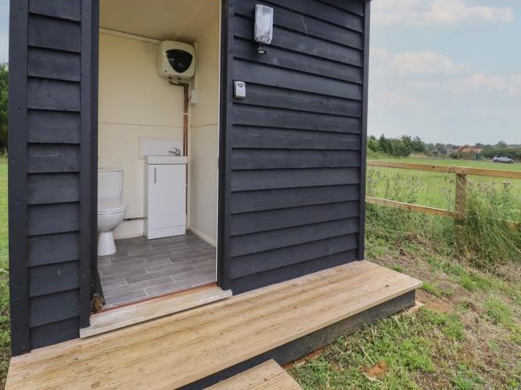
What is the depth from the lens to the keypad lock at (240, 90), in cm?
191.5
